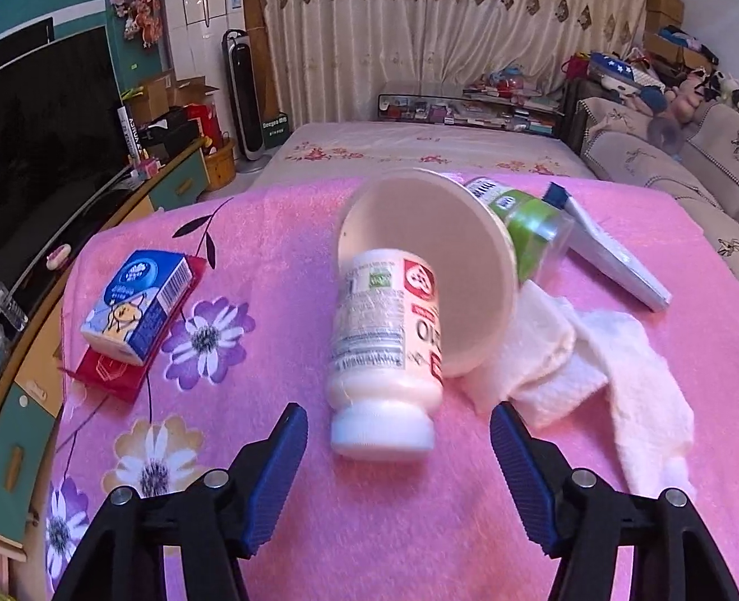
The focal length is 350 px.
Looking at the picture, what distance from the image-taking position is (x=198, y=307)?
20.1 centimetres

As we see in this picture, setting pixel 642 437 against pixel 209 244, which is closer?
pixel 642 437

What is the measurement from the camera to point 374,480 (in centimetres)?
12.9

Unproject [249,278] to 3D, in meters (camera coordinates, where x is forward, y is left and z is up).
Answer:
(0.216, 0.078, 0.015)

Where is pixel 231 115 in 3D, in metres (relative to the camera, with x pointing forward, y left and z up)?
(1.870, 0.901, 1.193)

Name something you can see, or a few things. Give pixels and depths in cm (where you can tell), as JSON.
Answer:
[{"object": "grey foil pouch", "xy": [605, 250], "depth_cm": 19.3}, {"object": "crumpled white tissue", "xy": [594, 371], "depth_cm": 12.5}, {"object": "red packet", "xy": [111, 374], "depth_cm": 16.2}, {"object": "pink-covered bench", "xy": [397, 545], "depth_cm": 10.9}, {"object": "green-labelled clear jar", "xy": [532, 230]}, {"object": "tipped paper bowl", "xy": [453, 247], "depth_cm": 13.2}]

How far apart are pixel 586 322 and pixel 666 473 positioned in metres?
0.094

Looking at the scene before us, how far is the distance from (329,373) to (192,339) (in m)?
0.107

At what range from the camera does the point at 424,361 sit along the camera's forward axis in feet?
0.398

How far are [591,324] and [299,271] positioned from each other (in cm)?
17.2

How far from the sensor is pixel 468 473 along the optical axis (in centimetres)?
12.8

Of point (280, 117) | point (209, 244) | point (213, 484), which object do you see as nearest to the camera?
point (213, 484)

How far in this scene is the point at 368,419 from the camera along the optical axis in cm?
11.1

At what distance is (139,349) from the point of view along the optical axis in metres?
0.164

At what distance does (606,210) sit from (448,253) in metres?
0.218

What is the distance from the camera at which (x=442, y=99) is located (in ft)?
6.781

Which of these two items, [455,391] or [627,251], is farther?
[627,251]

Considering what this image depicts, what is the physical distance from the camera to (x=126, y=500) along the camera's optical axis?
0.059m
